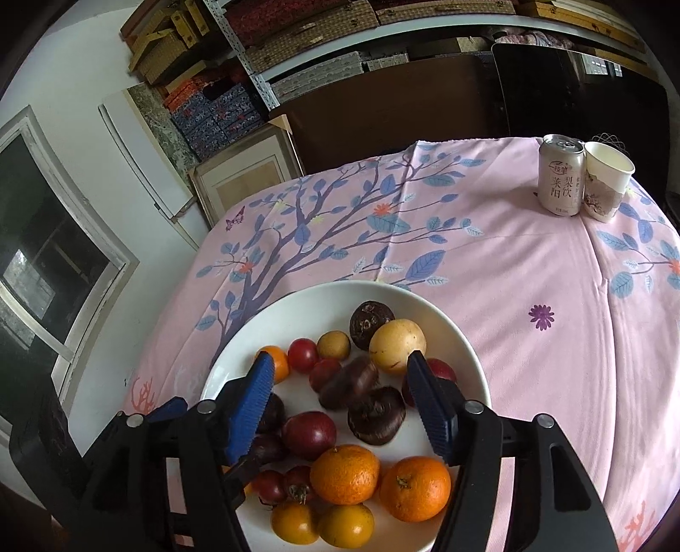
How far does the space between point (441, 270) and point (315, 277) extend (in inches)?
5.92

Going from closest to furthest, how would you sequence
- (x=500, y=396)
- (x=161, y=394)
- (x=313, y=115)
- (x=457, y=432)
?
(x=457, y=432), (x=500, y=396), (x=161, y=394), (x=313, y=115)

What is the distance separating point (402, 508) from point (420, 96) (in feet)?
3.561

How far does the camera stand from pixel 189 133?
3.578 ft

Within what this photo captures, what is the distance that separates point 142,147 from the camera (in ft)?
2.963

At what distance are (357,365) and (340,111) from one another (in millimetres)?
1028

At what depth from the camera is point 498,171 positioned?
31.5 cm

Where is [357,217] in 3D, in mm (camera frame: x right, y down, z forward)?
(22, -105, 369)

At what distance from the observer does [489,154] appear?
348mm

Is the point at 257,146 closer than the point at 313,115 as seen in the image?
No

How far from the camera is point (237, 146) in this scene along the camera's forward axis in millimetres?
1027

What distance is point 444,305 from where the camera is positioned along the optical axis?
0.758 feet

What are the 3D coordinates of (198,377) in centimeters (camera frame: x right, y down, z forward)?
(-18.7, 11.4, 28.9)

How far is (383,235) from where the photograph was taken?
1.061 feet

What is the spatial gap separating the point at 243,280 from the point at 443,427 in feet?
1.207

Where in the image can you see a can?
(561, 173)

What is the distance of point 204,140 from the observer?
3.708ft

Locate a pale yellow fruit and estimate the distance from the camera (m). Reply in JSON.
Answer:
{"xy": [397, 346], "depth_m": 0.177}

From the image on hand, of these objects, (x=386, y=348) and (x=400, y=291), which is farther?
(x=400, y=291)

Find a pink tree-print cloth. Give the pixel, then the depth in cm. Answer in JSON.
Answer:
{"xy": [488, 272], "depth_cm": 23.2}
